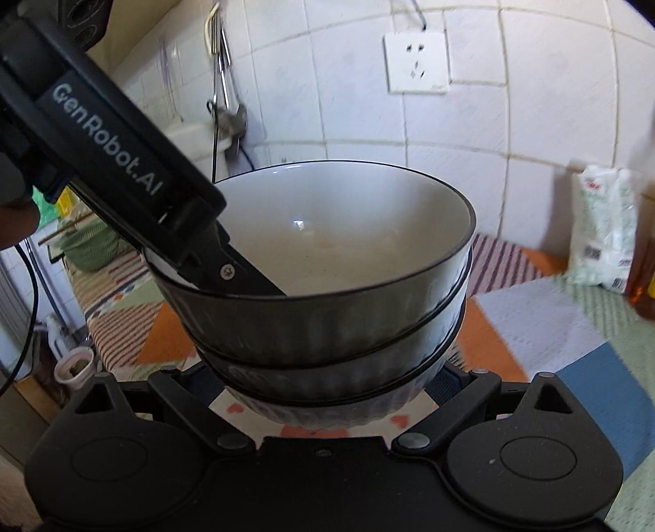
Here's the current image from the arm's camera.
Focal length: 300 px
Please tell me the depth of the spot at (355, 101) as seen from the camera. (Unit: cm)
41.9 cm
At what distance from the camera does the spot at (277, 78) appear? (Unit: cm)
47.5 cm
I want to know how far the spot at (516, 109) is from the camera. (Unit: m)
0.279 m
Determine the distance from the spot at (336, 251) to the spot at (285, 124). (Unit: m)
0.478 m
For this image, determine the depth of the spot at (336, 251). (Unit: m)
0.156 m
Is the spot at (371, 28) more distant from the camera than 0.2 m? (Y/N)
Y
